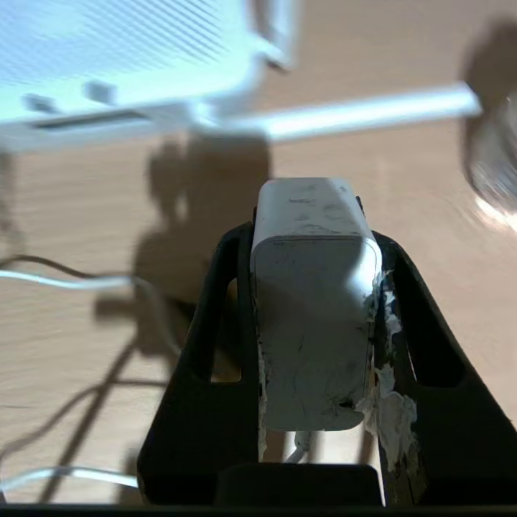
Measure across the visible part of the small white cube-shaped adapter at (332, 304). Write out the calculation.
Real span ≈ 2.7 cm
Edge pixels: (255, 304), (376, 304)
Span in the image = 376 - 255 = 121 px
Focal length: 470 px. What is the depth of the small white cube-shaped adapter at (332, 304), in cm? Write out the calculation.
Depth = focal length * real span / span in the image = 470 * 2.7 / 121 = 10.5 cm
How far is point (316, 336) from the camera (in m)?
0.108
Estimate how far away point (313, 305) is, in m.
0.105
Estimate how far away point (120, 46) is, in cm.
23.3
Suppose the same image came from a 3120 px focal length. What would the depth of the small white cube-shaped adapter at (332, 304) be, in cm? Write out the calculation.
Depth = focal length * real span / span in the image = 3120 * 2.7 / 121 = 69.6 cm
